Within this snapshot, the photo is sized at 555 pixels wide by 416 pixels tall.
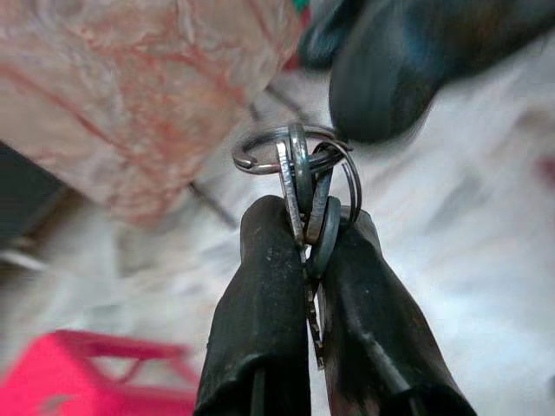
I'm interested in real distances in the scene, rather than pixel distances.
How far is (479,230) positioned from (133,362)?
0.973 m

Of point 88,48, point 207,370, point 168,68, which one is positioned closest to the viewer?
point 207,370

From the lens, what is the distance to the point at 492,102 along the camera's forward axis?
1035mm

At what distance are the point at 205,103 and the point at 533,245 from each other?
92.1 centimetres

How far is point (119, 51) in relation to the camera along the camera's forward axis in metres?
0.821

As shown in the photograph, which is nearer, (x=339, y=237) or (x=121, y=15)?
(x=339, y=237)

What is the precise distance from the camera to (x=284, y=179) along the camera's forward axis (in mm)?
80

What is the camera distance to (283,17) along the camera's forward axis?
43.89 inches

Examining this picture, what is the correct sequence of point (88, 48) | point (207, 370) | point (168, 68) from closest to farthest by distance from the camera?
point (207, 370), point (88, 48), point (168, 68)

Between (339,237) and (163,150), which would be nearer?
(339,237)

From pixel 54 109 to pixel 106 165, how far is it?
0.553 ft

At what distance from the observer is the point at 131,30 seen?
2.714 feet

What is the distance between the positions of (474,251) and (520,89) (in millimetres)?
537

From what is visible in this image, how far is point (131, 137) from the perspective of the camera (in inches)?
35.38

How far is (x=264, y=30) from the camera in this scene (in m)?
1.080

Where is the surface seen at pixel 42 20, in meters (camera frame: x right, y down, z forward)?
(-0.483, -0.383, 0.708)

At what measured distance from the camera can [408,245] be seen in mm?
912

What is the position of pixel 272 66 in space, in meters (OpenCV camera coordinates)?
(-0.023, -0.464, 1.141)

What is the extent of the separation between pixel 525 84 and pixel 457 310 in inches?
27.92

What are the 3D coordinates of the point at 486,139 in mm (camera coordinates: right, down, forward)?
(581, -195, 977)

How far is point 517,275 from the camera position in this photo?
804mm

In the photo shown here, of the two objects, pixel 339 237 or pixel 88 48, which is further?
pixel 88 48

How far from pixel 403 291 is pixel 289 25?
1.239 meters
